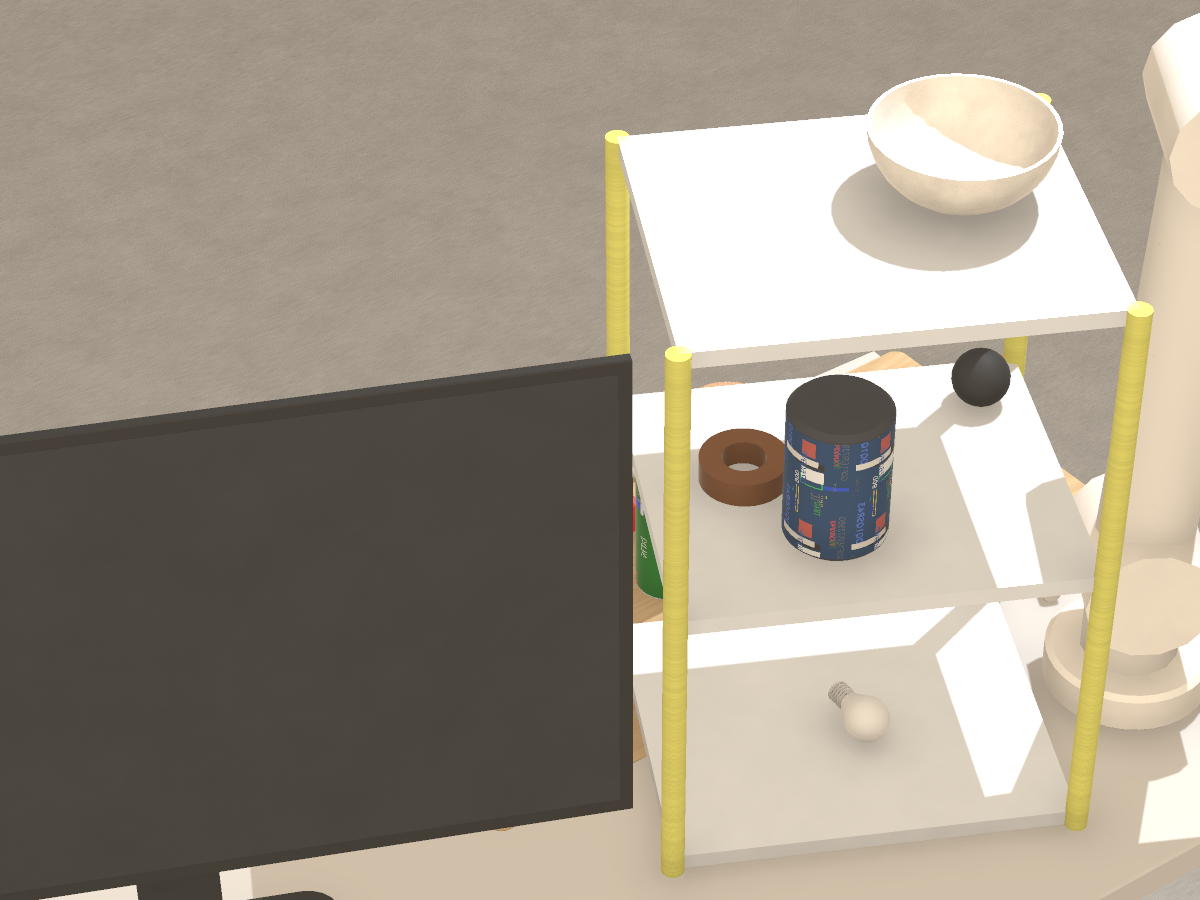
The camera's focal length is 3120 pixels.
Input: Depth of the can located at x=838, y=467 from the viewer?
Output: 2.07 m
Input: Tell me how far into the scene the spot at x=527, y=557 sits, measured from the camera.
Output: 1.94 m
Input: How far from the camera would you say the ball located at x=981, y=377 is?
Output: 2.23 m
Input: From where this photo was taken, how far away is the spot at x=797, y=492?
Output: 2.10 m
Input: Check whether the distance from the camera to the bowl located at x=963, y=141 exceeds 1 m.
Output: yes
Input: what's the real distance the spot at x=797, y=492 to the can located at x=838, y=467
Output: 0.04 m
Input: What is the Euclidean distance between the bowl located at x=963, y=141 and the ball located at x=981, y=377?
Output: 0.20 m
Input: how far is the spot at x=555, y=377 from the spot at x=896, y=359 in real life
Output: 0.89 m
